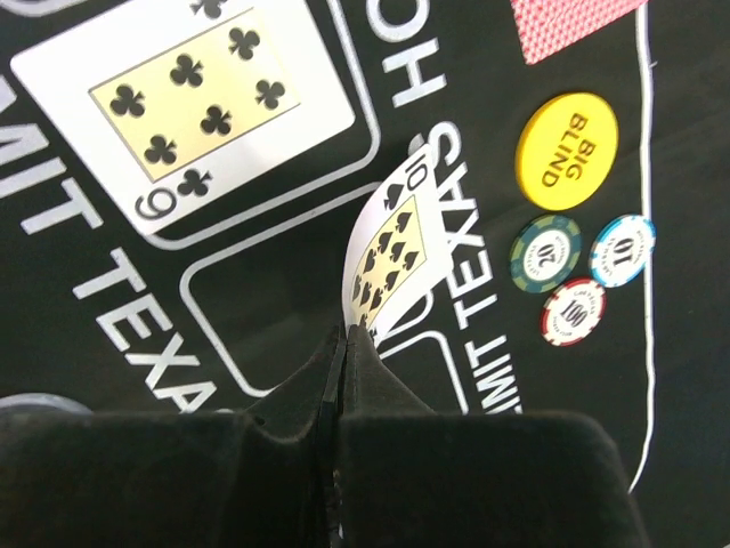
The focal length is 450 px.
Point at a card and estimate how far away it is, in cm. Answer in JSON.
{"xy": [180, 99], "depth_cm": 14.5}
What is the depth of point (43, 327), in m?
0.16
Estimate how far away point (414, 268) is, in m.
0.18
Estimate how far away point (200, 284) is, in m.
0.17
